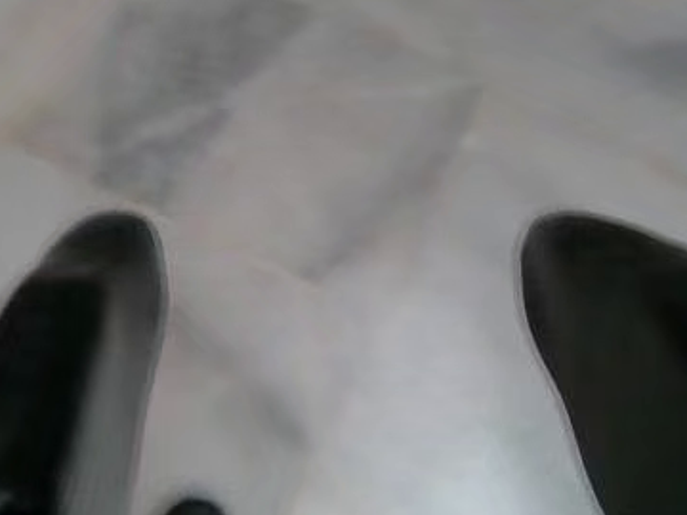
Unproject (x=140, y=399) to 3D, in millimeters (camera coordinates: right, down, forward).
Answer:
(-25, 17, 93)

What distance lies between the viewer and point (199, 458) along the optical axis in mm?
638

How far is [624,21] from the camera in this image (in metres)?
0.847

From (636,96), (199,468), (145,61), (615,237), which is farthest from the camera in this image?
(636,96)

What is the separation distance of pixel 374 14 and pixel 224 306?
1.131ft

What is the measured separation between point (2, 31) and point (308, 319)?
429 millimetres

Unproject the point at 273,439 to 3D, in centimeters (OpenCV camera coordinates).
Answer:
(-5.8, 15.0, 64.7)

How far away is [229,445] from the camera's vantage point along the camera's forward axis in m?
0.642

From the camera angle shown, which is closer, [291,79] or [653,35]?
[291,79]

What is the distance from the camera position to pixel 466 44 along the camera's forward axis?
0.802 metres

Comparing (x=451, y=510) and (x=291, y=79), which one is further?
(x=291, y=79)

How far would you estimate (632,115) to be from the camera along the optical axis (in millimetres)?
830

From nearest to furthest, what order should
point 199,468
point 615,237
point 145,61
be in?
point 615,237 < point 199,468 < point 145,61

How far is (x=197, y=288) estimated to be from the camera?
66.9cm

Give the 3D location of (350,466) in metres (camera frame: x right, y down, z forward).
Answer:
(0.004, 0.170, 0.649)

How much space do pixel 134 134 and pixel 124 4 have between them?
151 millimetres

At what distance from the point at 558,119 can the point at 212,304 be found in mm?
401

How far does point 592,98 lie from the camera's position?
2.697ft

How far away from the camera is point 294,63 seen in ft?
2.460

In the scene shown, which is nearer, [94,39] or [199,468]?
[199,468]

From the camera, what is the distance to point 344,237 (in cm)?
69.5

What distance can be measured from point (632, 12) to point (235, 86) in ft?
1.445

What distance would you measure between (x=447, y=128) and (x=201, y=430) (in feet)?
1.202
